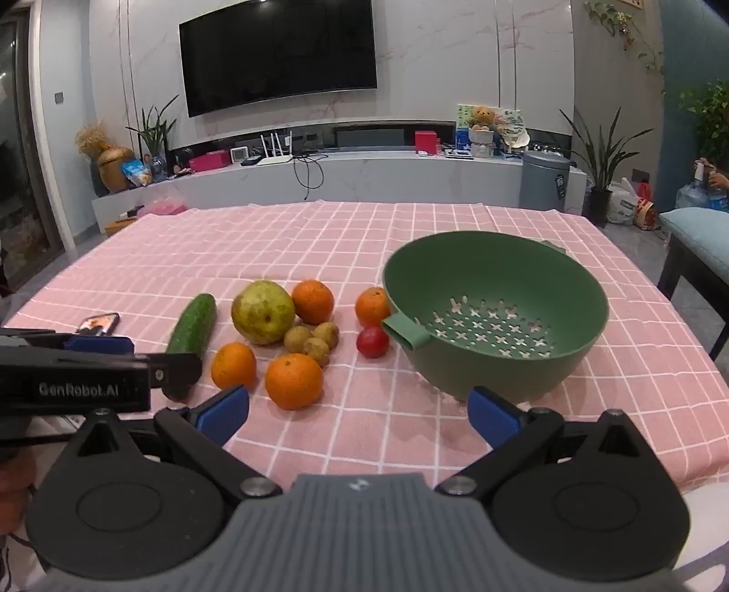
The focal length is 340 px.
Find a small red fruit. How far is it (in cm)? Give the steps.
Pixel: (372, 342)
Edge pixels: (356, 342), (389, 342)
Apparent span = 389 - 356 = 33 px
True span ≈ 3.0 cm
Distance = focal length * true span / apparent span = 340 * 3.0 / 33 = 30.9 cm
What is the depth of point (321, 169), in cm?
173.0
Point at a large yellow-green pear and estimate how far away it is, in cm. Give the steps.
Pixel: (263, 311)
Edge pixels: (240, 292), (286, 332)
Apparent span = sqrt((286 - 240)^2 + (332 - 292)^2) = 61 px
True span ≈ 5.8 cm
Distance = focal length * true span / apparent span = 340 * 5.8 / 61 = 32.3 cm
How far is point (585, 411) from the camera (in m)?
0.23
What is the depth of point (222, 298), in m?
0.42
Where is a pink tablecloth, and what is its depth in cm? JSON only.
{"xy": [319, 237], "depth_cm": 56.2}
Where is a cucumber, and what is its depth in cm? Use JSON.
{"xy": [192, 337], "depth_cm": 31.3}
